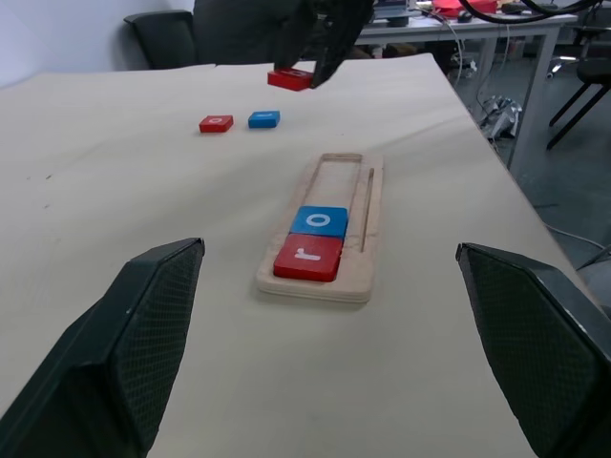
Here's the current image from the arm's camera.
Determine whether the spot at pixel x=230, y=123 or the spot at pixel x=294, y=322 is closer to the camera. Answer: the spot at pixel x=294, y=322
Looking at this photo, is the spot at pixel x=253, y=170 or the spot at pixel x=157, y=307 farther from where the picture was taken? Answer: the spot at pixel x=253, y=170
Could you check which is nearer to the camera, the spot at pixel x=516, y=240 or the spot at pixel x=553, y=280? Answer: the spot at pixel x=553, y=280
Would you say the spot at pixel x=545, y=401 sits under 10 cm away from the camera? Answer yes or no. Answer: yes
